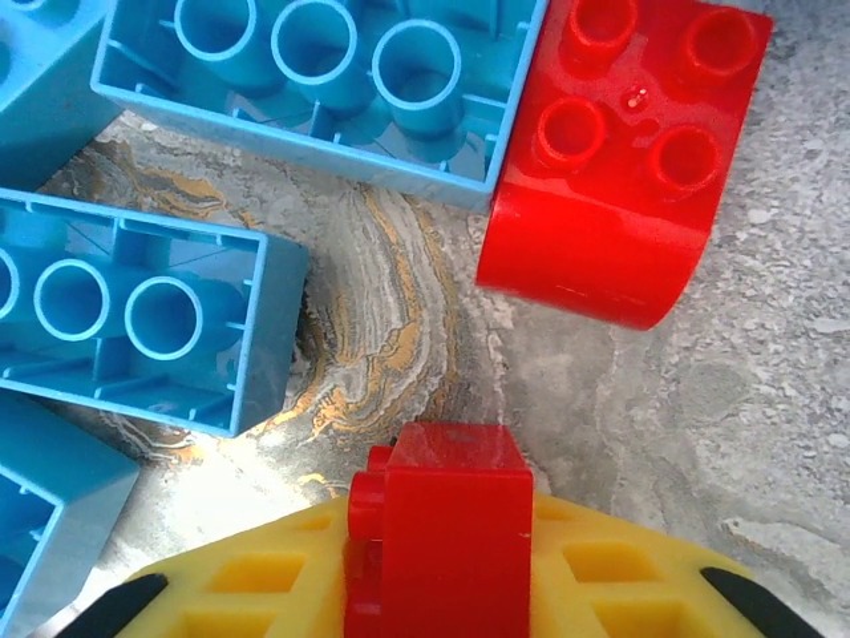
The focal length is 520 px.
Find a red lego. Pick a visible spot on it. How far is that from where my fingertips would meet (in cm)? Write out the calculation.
Where the fingertips would meet: pixel (432, 516), depth ≈ 9.3 cm
Red lego: pixel (635, 103), depth ≈ 7.4 cm
Forward = object depth - fingertip depth = 7.4 - 9.3 = -1.9 cm
Right of the fingertips ≈ 2.9 cm
Down from the fingertips ≈ -6.6 cm
Straight-line distance = √(forward² + right² + down²) = √((-1.9)² + 2.9² + (-6.6)²) = 7.5 cm
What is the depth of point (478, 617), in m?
0.064
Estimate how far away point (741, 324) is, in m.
0.092
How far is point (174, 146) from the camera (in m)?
0.102
